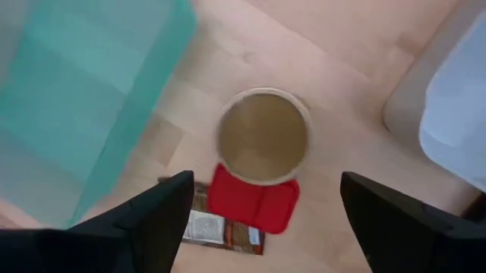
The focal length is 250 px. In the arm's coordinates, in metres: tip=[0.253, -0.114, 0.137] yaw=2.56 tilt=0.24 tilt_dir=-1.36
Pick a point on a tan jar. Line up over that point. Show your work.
Tan jar: at (263, 136)
Going straight down, the gripper lands at: (273, 157)
Gap right in the image: about -0.007 m
Gap up in the image: about 0.012 m
Image right, in the arm's axes = (cos(yaw), sin(yaw)) = (cos(2.56), sin(2.56)) = (-0.836, 0.549)
Image up, in the arm's axes = (-sin(yaw), cos(yaw)) = (-0.549, -0.836)
Move = gap right * image right + gap up * image up = -0.007 * (-0.836, 0.549) + 0.012 * (-0.549, -0.836) = (-0.001, -0.014) m
New position = tip + move = (0.253, -0.114) + (-0.001, -0.014) = (0.252, -0.128) m
Length of the move = sqrt((-0.001)^2 + (-0.014)^2) = 0.014 m
Lined up to begin with (within 0.02 m)? 0.014 < 0.02, so yes
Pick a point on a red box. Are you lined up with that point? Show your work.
Red box: at (254, 203)
Going straight down, the gripper lands at: (273, 157)
Gap right in the image: about -0.015 m
Gap up in the image: about -0.043 m
Image right, in the arm's axes = (cos(yaw), sin(yaw)) = (cos(2.56), sin(2.56)) = (-0.836, 0.549)
Image up, in the arm's axes = (-sin(yaw), cos(yaw)) = (-0.549, -0.836)
Move = gap right * image right + gap up * image up = -0.015 * (-0.836, 0.549) + (-0.043) * (-0.549, -0.836) = (0.036, 0.028) m
New position = tip + move = (0.253, -0.114) + (0.036, 0.028) = (0.289, -0.086) m
Length of the move = sqrt(0.036^2 + 0.028^2) = 0.046 m
Lined up (within 0.02 m)? 0.046 >= 0.02, so no
